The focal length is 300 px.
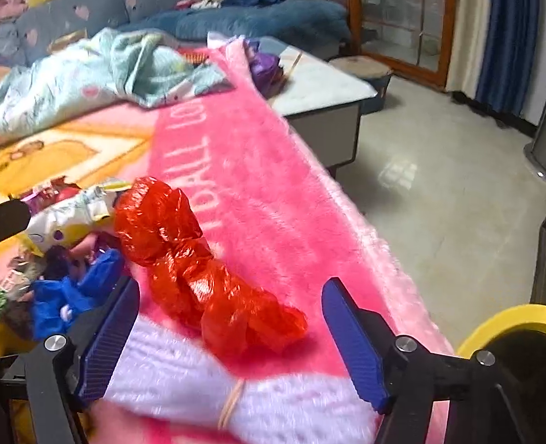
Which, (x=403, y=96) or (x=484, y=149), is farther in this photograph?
(x=403, y=96)

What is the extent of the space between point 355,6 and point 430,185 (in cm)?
164.6

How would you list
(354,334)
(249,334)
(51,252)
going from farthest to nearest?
1. (51,252)
2. (249,334)
3. (354,334)

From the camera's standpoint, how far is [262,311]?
14.5 centimetres

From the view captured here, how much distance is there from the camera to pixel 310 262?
216mm

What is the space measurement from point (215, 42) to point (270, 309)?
0.832 meters

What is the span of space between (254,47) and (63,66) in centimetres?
51.5

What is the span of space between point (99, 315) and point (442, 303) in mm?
914

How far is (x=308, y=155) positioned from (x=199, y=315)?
227mm

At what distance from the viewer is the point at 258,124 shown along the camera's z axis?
349 mm

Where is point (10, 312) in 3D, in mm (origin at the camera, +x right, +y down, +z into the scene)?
(-188, 71, 152)

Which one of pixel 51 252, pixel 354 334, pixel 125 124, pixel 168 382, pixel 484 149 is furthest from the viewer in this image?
pixel 484 149

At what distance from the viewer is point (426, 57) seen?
180.2 centimetres

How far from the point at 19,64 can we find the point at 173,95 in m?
2.215

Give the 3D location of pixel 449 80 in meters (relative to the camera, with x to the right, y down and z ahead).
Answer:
(1.165, -0.864, 1.546)

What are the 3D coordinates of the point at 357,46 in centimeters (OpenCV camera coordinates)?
(72.8, -137.5, 207.5)

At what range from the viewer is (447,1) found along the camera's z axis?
1353mm

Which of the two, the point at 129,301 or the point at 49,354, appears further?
the point at 129,301

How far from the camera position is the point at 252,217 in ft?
0.815

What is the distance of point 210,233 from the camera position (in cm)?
23.7

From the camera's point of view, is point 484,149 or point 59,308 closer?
point 59,308

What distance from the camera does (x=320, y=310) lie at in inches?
7.49

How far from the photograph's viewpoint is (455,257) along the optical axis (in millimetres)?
875
